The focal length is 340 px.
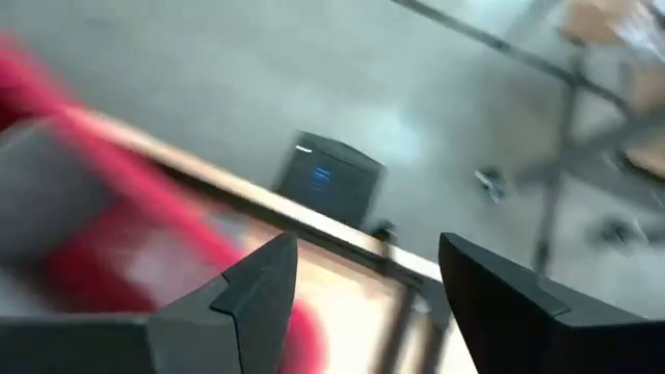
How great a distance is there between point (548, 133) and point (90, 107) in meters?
1.93

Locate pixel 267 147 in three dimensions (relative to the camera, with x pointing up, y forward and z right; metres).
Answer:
(0.160, 1.324, -0.272)

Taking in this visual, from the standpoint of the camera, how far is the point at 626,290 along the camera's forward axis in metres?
1.39

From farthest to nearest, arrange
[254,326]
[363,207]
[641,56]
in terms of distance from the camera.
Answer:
[641,56], [363,207], [254,326]

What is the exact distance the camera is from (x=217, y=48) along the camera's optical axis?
1414 mm

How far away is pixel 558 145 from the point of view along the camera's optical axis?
5.096 ft

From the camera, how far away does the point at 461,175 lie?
1428 mm

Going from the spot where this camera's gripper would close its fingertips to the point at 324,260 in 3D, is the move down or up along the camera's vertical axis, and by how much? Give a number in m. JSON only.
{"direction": "down", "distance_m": 0.082}

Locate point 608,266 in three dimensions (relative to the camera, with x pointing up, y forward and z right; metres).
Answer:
(-0.332, 1.412, 1.145)

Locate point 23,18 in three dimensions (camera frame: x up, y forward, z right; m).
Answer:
(0.658, 1.300, -1.216)

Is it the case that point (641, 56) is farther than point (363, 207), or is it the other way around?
point (641, 56)

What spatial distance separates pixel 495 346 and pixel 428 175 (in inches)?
54.10

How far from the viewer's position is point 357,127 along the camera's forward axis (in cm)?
141.6

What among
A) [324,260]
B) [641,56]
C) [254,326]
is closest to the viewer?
[254,326]

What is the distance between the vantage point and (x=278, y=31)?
1.49 meters

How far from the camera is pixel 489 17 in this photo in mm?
1729

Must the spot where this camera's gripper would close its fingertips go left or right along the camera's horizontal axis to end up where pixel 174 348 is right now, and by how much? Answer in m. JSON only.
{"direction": "left", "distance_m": 0.031}

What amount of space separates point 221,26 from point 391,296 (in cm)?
141.8

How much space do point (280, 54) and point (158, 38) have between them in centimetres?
49.7

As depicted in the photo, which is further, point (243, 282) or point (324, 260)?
point (324, 260)

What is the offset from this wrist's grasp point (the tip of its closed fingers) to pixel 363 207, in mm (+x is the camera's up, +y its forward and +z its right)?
(-28, 702, 52)

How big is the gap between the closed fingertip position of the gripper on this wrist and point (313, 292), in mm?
372

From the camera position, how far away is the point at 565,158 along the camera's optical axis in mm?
1045

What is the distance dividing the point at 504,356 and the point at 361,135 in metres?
1.36

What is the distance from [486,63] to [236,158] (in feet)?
4.14

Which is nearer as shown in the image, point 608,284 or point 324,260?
point 324,260

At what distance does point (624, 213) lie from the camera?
4.923 feet
